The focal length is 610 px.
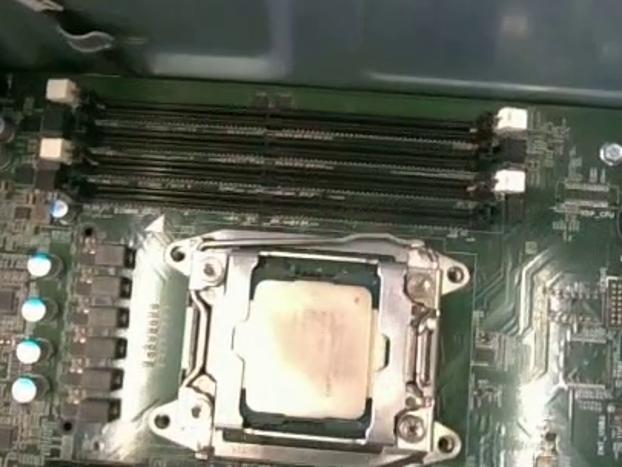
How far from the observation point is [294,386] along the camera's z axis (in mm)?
192

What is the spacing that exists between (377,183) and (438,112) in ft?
0.108

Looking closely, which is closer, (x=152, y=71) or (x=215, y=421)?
(x=215, y=421)

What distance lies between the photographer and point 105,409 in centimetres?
19.3

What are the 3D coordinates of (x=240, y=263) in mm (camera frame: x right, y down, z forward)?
(-23, 10, 200)

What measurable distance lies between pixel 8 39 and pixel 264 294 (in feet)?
0.388

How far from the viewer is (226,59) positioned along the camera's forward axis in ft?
0.697

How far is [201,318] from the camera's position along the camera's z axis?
199 mm

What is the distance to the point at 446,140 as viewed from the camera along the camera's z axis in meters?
0.213

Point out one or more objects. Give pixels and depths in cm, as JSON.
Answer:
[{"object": "green circuit board", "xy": [575, 309], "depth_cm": 20.5}, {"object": "cpu cover", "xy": [421, 340], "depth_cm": 19.7}]

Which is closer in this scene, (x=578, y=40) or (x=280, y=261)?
(x=578, y=40)

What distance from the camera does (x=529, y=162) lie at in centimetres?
21.4

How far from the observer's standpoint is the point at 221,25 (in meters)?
0.190

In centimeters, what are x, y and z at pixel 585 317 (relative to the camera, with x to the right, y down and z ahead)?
(9.2, 2.8, 20.5)

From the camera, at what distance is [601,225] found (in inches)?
8.27

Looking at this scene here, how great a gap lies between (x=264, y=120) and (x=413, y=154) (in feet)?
0.172
